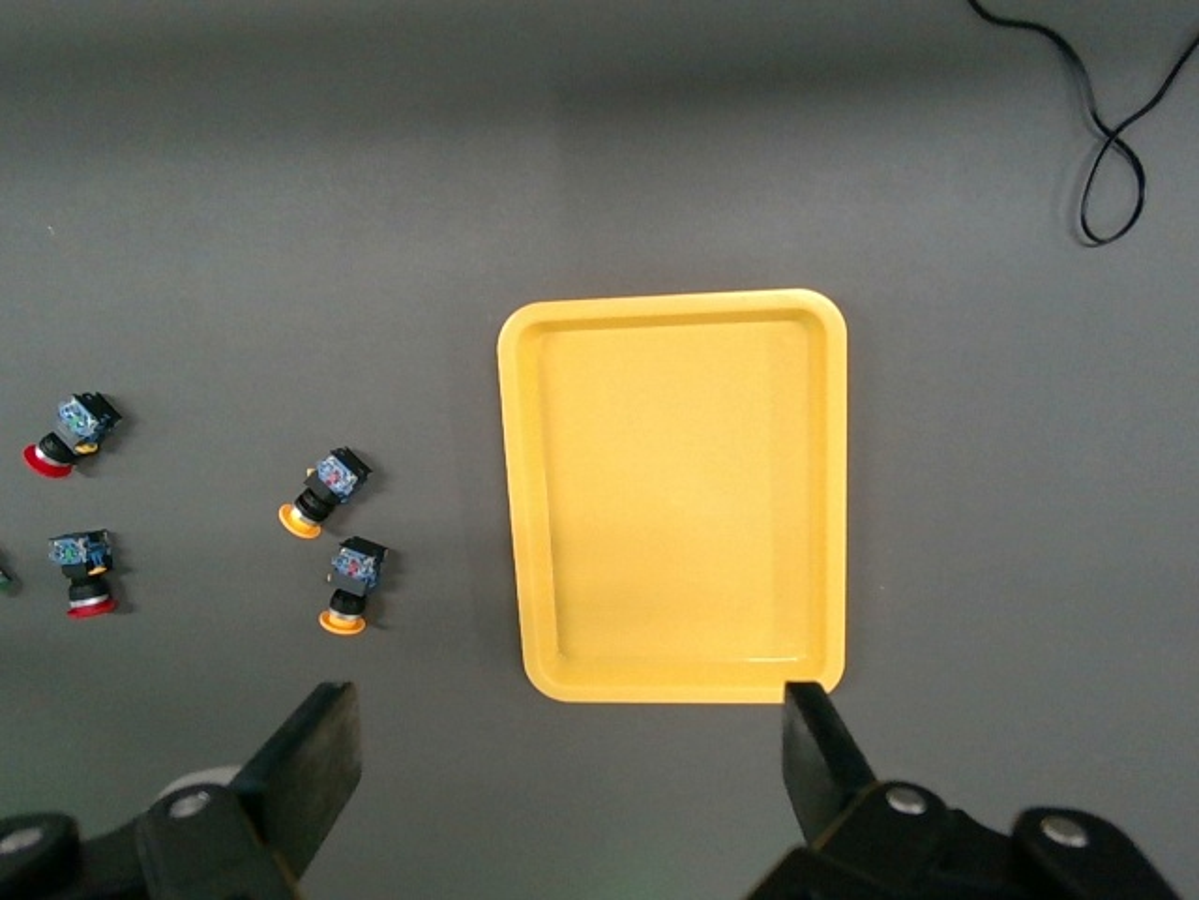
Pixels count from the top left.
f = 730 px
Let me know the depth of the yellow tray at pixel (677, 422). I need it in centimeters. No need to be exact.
59 centimeters
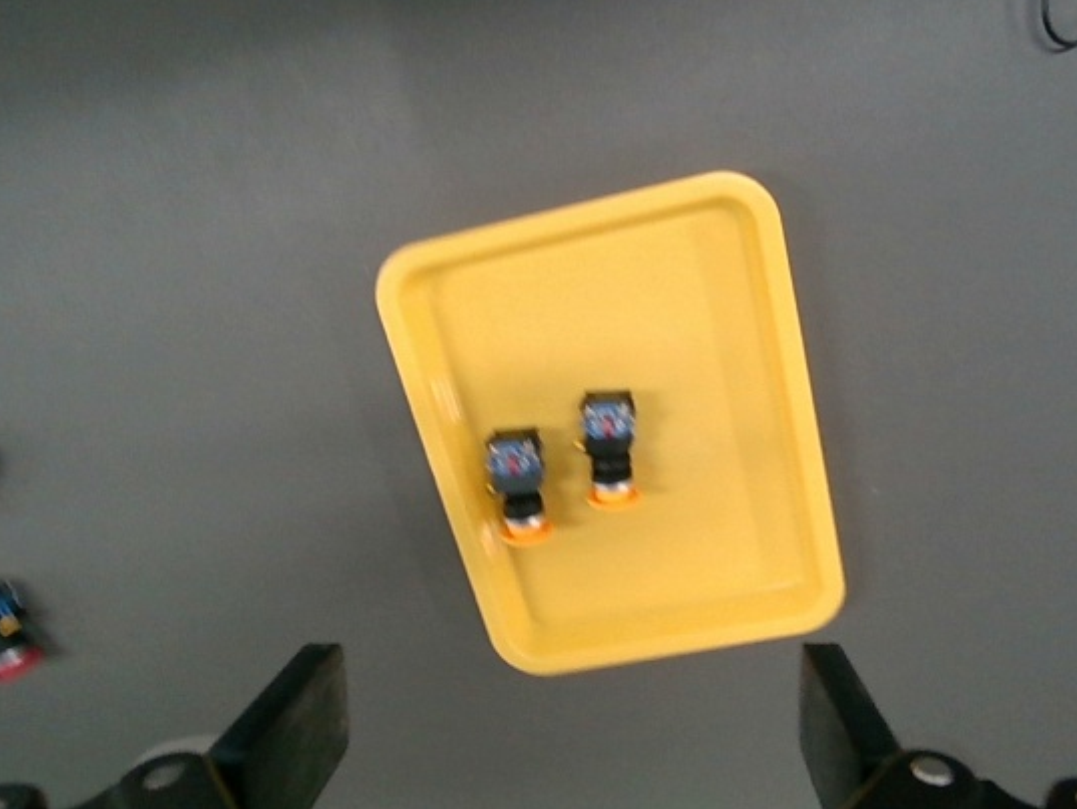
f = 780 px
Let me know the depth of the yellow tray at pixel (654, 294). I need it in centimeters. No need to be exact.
52 centimeters
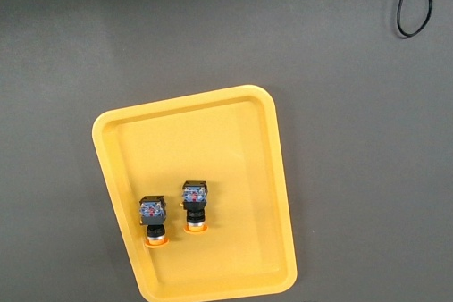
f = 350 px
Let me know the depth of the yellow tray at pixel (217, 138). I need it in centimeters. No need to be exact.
52 centimeters
